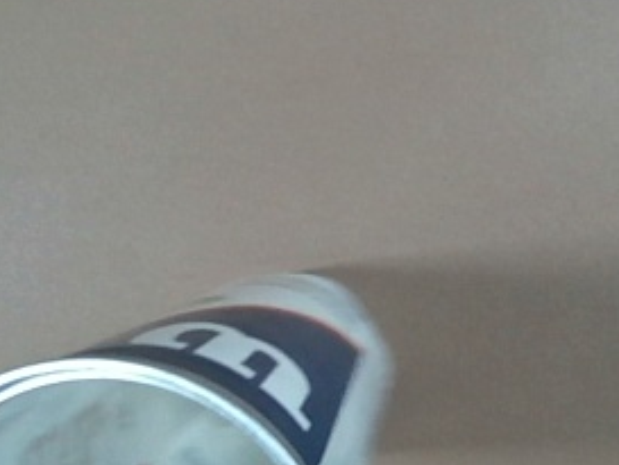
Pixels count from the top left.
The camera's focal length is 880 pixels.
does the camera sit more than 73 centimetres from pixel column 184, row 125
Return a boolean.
False
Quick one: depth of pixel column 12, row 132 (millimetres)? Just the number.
364
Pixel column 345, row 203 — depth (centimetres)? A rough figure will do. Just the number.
34
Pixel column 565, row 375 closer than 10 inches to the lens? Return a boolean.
False
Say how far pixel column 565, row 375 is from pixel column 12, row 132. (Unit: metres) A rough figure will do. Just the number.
0.24
